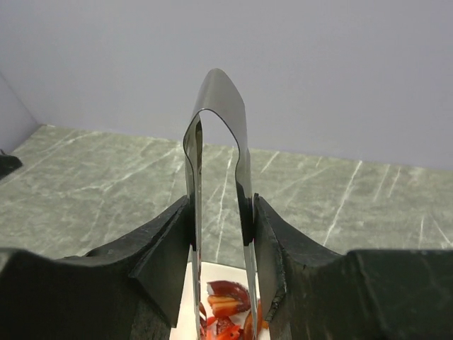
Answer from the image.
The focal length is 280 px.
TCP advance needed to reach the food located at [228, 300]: 1.1 cm.
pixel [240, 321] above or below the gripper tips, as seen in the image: Below.
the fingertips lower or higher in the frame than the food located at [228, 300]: Higher.
